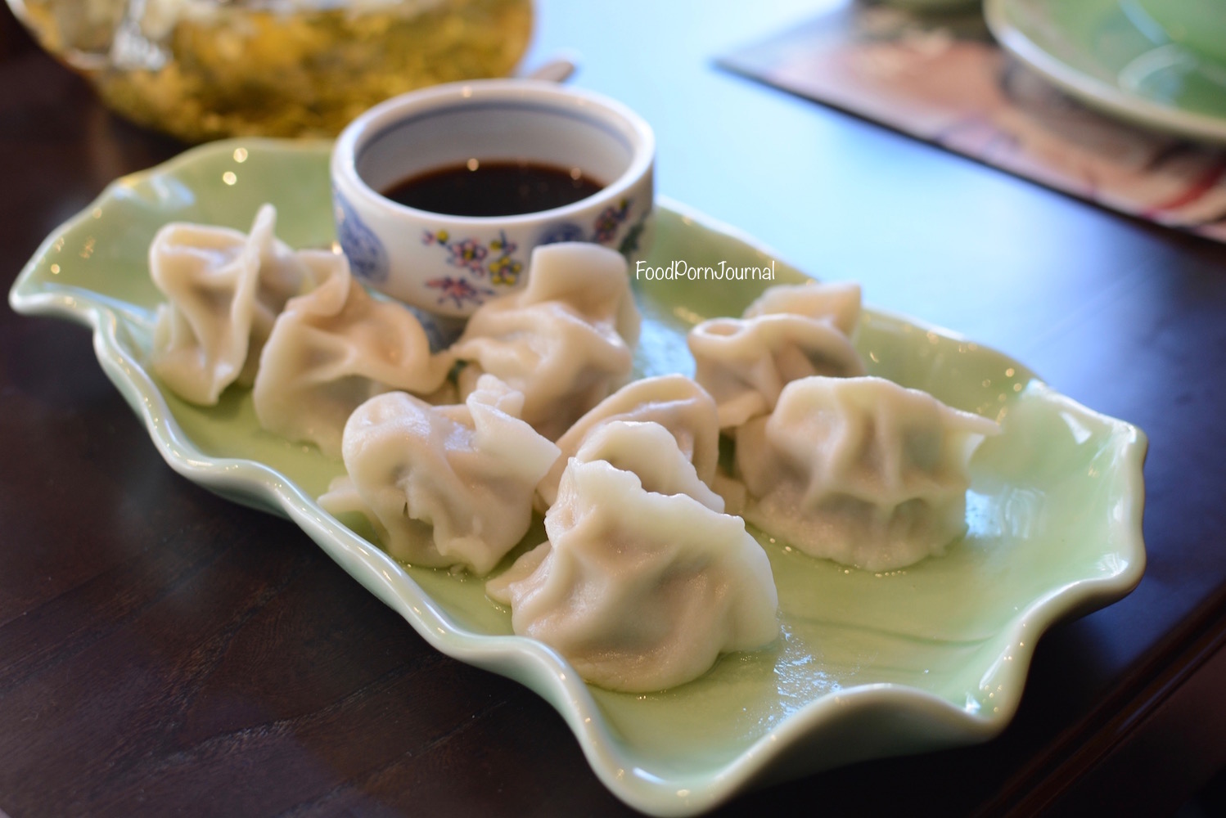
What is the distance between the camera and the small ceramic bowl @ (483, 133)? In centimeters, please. 38.8 centimeters
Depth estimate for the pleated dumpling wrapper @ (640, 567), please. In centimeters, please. 29.2 centimeters
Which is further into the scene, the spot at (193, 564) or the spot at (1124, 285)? the spot at (1124, 285)
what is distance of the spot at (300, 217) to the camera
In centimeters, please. 41.5 centimeters
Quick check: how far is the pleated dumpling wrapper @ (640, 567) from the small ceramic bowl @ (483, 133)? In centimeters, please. 14.2 centimeters
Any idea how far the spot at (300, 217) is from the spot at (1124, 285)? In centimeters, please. 21.2 centimeters
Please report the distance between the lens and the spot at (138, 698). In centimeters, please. 29.4 centimeters
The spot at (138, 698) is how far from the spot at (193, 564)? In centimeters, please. 3.4 centimeters
